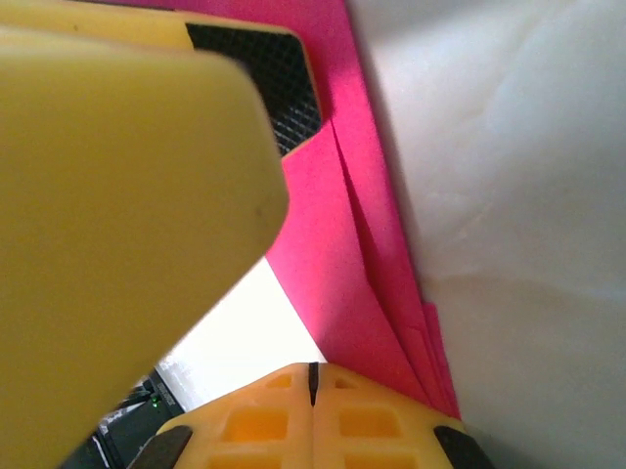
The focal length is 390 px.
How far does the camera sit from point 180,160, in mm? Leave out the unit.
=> 25
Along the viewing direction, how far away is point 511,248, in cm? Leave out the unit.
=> 4.7
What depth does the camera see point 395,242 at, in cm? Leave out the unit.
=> 6.1
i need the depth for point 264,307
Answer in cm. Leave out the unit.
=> 11.7
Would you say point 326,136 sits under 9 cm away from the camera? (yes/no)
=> yes
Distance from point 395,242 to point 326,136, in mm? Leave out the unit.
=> 21
